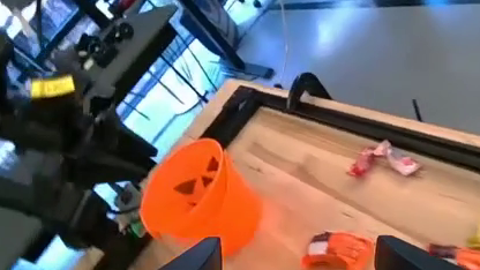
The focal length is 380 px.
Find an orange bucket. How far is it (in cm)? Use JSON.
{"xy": [195, 170], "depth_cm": 57.6}
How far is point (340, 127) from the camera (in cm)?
55.3
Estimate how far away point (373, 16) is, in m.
2.257
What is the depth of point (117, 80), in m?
0.904
